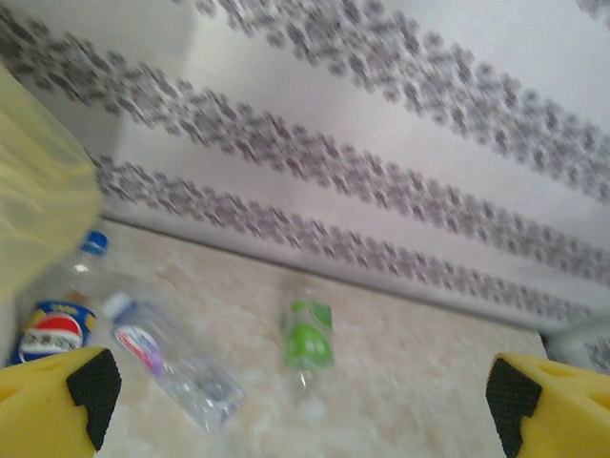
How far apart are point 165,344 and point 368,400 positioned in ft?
0.943

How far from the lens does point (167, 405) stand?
409mm

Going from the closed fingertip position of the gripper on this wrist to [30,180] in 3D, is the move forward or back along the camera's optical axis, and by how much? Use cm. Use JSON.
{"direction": "forward", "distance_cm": 8.7}

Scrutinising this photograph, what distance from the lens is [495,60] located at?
1.064ft

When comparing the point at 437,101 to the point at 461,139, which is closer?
the point at 437,101

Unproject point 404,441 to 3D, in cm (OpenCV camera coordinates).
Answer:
(14.6, 28.8, 51.2)

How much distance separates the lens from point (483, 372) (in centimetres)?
64.6

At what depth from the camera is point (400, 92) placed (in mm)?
351

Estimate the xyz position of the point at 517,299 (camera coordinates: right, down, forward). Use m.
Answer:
(0.408, 0.125, 0.694)

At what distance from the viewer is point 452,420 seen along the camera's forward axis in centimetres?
56.5

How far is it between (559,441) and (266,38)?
0.323 m

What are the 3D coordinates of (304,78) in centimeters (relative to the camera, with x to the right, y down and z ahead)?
(0.5, -14.0, 34.2)

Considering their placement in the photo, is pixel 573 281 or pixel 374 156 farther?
pixel 573 281

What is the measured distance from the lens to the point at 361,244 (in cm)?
55.6

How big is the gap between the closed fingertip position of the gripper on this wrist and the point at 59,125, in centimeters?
22.9

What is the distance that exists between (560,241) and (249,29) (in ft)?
1.707

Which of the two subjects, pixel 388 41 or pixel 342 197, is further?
pixel 342 197

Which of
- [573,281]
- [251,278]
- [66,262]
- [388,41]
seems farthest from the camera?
[573,281]

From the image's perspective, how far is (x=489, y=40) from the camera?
1.018 feet

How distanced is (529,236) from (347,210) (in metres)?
0.273

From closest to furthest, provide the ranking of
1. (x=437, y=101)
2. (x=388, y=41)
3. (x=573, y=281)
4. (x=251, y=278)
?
1. (x=388, y=41)
2. (x=437, y=101)
3. (x=251, y=278)
4. (x=573, y=281)

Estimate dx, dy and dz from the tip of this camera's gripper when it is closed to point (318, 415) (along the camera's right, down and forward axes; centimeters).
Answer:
(2.5, 20.1, 38.5)

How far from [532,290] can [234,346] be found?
1.759 ft

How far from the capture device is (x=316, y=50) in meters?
0.320

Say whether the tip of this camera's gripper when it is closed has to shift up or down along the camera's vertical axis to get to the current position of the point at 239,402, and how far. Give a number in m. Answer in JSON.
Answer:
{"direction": "down", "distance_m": 0.168}

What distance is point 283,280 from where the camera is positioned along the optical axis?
0.565 meters

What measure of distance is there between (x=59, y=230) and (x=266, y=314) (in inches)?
13.87
